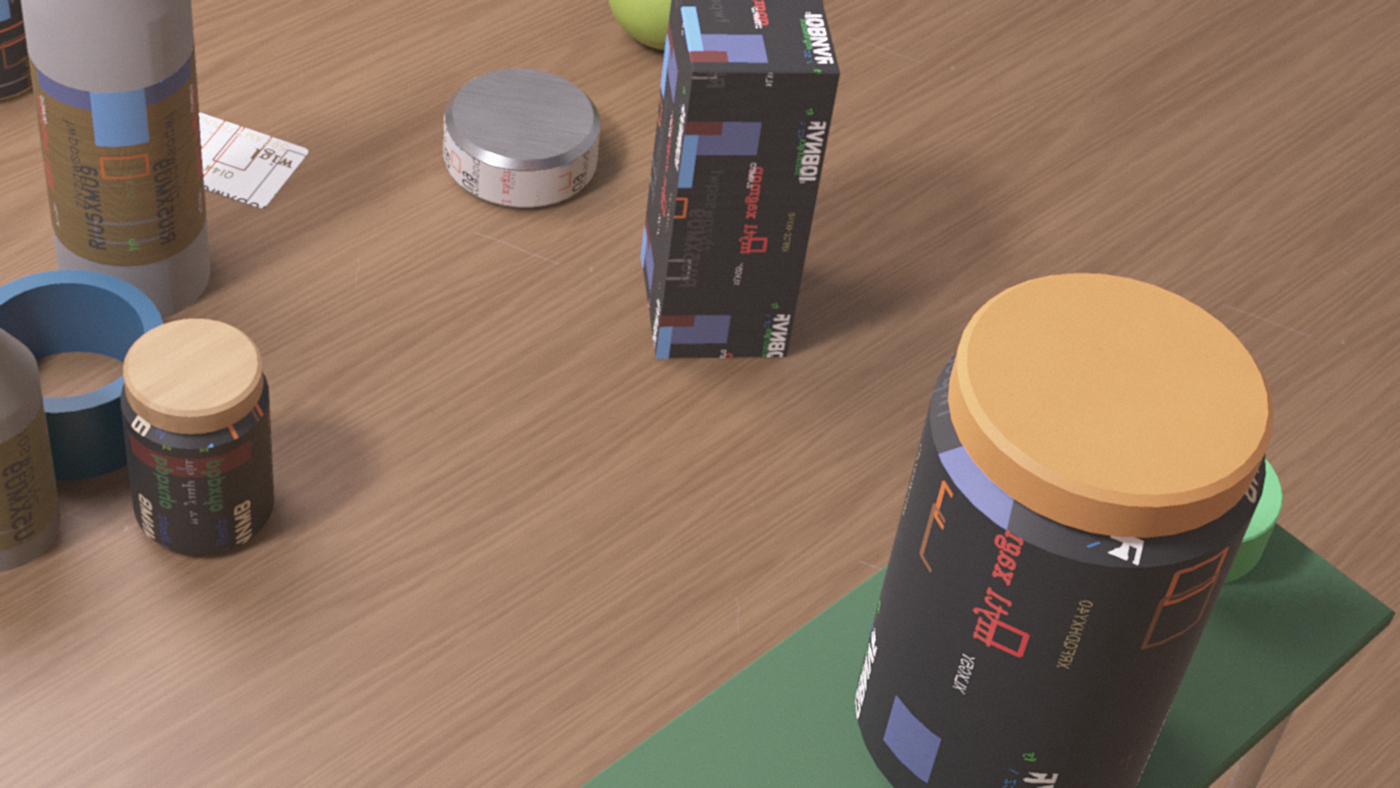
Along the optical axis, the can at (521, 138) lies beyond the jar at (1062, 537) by 69.7 cm.
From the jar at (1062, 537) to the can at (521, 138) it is 74.0 cm.
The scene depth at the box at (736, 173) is 108.8 cm.
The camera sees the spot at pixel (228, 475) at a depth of 101.9 cm.
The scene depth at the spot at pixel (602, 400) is 115.2 cm.
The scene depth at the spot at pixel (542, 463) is 111.9 cm.
